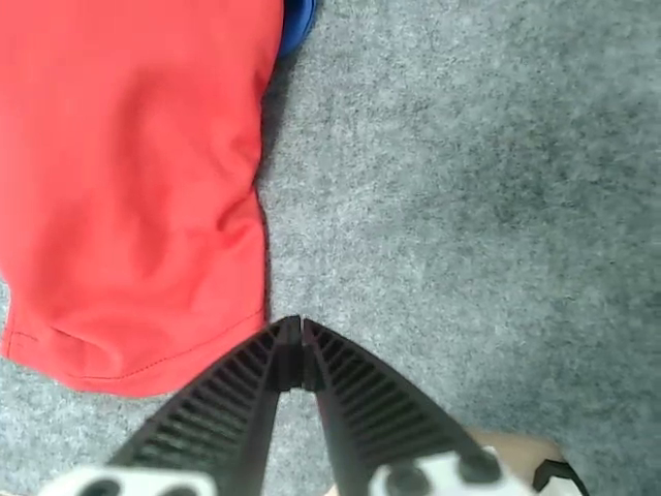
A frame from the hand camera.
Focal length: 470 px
The distance from the red shirt near [134, 177] to the blue shirt near [298, 21] is 4.0 inches.
The distance from point [232, 334] to point [32, 359] is 4.7 inches.
The distance from point [76, 206] to point [449, 245] is 6.6 inches.
The distance from point [409, 129] to point [168, 237] is 4.9 inches.
The blue shirt near [298, 21] is at a depth of 8.4 inches.
Of the red shirt near [134, 177] and point [232, 334], the one farther from the camera is point [232, 334].
